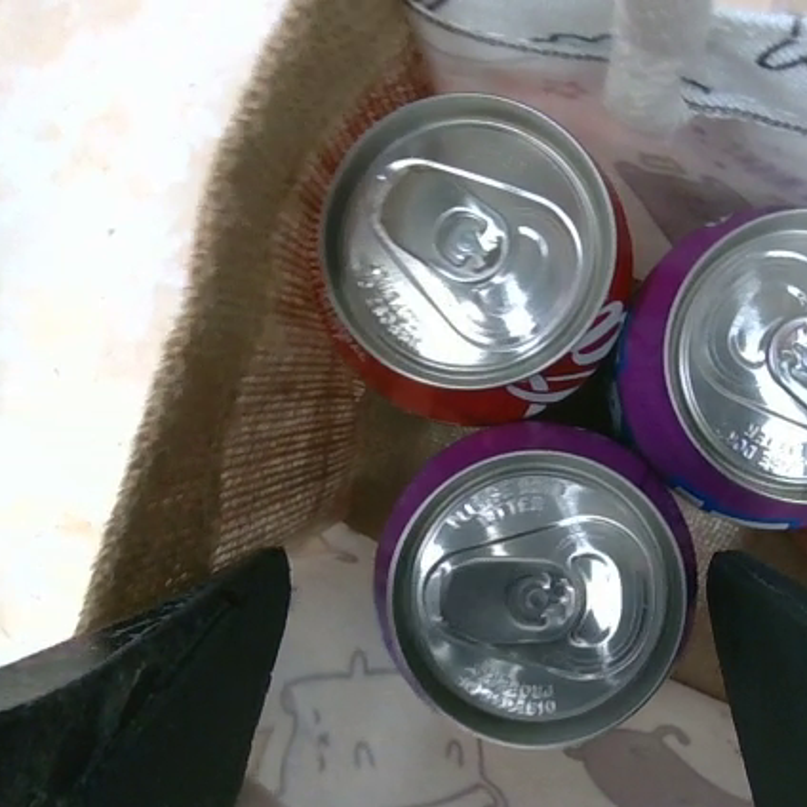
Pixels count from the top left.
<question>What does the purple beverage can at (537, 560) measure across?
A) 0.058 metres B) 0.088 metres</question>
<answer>A</answer>
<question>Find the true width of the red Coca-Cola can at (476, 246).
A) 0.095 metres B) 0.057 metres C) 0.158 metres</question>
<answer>B</answer>
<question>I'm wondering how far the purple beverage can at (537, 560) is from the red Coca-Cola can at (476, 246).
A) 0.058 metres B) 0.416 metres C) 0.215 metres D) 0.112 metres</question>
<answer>A</answer>
